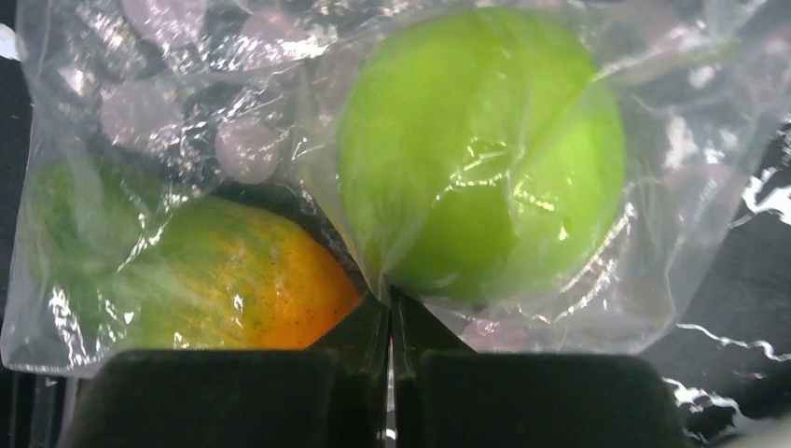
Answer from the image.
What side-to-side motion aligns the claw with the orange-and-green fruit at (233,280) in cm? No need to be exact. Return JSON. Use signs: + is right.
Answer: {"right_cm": -5}
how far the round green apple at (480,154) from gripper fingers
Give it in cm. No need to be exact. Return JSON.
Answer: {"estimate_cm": 6}
